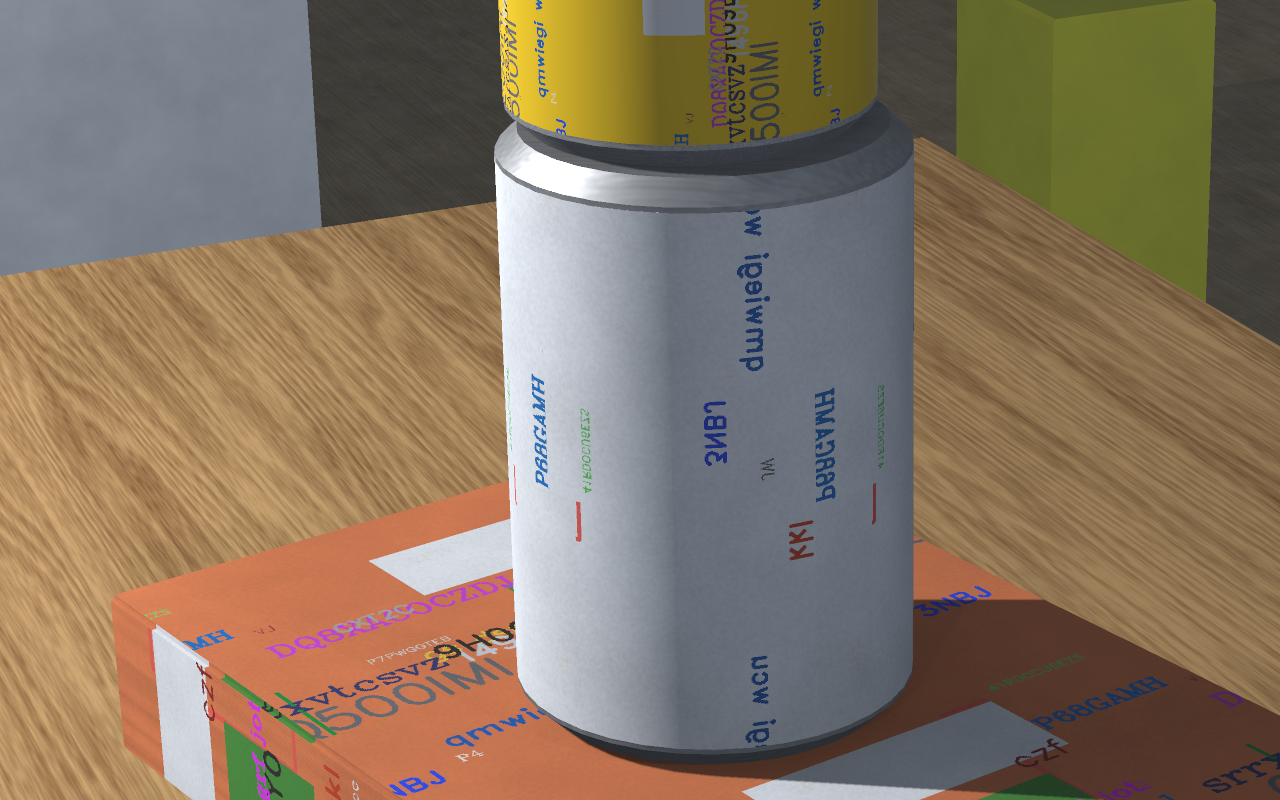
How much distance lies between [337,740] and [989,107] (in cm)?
224.5

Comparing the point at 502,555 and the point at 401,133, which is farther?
the point at 401,133

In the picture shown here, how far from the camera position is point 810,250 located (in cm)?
58.3

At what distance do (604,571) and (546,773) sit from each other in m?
0.04

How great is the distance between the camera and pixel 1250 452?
83.5cm

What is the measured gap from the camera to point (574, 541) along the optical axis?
1.993 feet

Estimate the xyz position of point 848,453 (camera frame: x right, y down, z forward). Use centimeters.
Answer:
(3.6, 0.9, 60.1)

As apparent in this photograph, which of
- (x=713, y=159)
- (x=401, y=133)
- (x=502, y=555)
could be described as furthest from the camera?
(x=401, y=133)

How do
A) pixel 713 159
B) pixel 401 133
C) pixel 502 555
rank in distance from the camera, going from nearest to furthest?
pixel 713 159, pixel 502 555, pixel 401 133

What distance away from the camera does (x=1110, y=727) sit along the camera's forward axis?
627 mm

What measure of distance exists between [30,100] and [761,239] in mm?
1636

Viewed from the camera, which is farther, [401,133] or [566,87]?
[401,133]

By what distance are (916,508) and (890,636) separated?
0.19 meters

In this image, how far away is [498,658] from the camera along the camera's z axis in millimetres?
661

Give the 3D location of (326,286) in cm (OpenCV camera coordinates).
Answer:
(-8.8, -3.2, 96.6)

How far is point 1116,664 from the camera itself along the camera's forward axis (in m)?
0.65

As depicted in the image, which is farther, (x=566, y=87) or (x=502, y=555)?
(x=502, y=555)

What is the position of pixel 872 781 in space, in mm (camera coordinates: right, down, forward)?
(41, 67, 610)

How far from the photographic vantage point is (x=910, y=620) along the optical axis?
634 millimetres

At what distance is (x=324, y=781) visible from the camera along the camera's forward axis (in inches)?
24.84

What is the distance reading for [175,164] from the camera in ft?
7.24

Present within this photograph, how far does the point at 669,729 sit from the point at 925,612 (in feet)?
0.27
